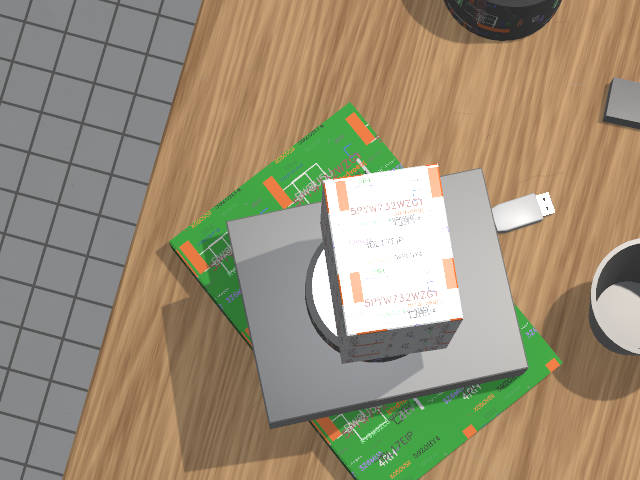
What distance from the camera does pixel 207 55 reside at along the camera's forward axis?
1379 millimetres

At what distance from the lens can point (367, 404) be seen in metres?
1.289

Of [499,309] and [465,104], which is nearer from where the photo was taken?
[499,309]

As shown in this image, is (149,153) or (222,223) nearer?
(222,223)

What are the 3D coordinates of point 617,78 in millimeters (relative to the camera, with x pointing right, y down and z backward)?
(193, -105, -1362)

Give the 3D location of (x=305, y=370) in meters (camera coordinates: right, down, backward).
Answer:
(-0.009, 0.079, -1.279)

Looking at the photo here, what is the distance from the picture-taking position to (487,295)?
1.288m

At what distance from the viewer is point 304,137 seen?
4.414ft

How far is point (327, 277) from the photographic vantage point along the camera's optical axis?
125.4 centimetres

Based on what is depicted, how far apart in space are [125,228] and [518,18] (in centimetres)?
90.5

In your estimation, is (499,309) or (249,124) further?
(249,124)

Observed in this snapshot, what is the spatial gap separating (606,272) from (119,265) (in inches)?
36.87

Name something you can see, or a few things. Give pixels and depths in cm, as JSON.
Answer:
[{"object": "box", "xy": [390, 263], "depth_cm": 112.3}]

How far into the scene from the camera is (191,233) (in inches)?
52.51

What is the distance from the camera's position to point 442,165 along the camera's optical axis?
136.8cm

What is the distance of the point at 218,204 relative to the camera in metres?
1.337

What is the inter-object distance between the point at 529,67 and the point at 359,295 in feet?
1.045

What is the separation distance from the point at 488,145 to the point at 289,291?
0.588 feet
